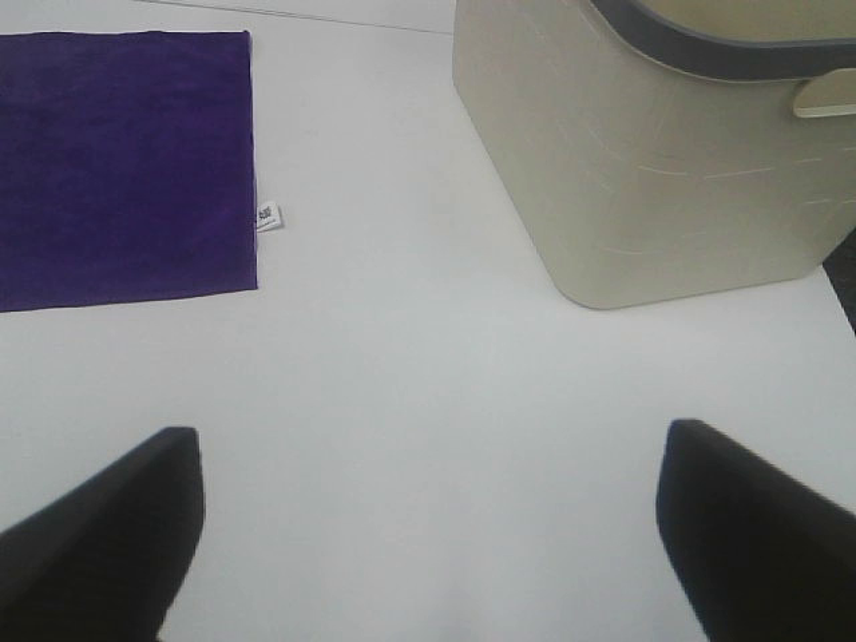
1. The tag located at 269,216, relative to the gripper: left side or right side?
left
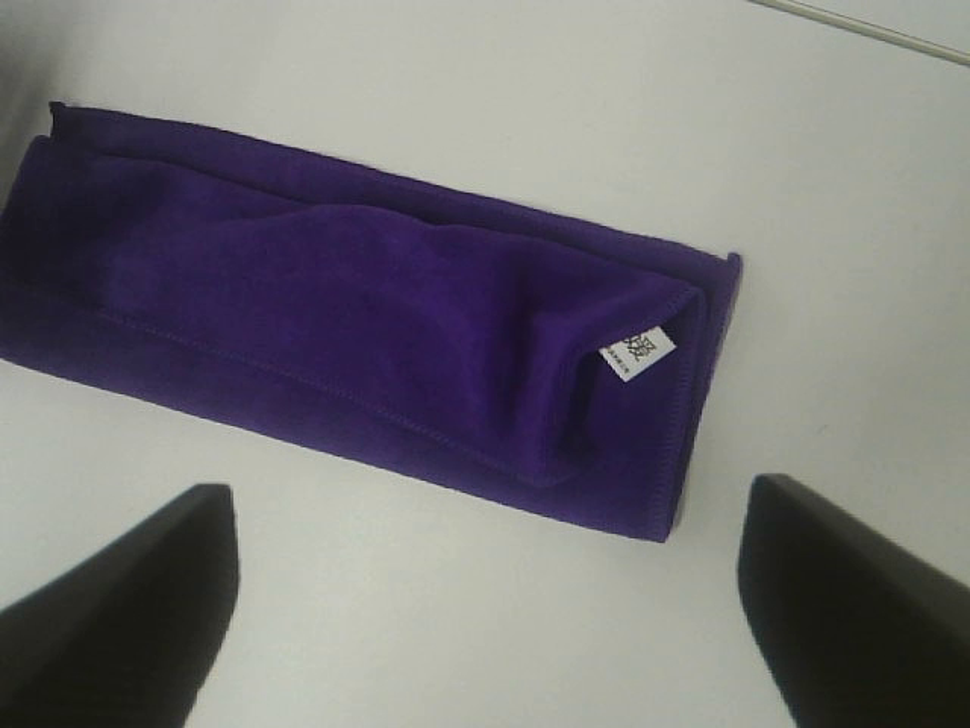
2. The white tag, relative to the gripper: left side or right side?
right
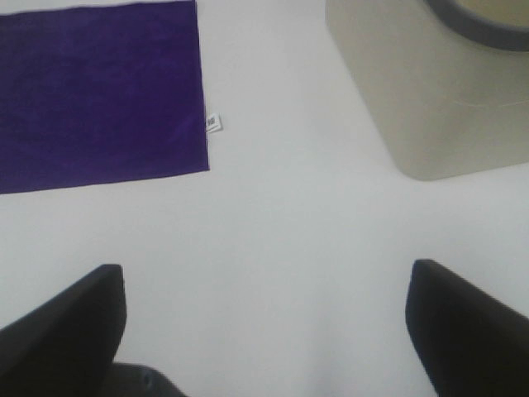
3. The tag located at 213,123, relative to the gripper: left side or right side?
left
